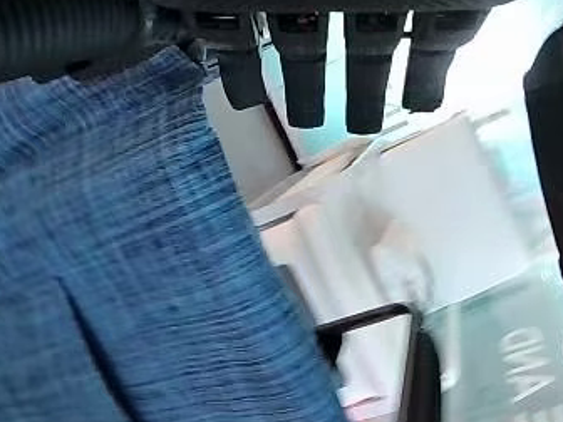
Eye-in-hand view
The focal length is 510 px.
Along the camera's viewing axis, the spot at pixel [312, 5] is 72 millimeters out.
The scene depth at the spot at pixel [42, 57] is 108 millimeters.
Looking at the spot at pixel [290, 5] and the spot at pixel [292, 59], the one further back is the spot at pixel [292, 59].
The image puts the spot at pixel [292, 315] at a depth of 192 millimeters.
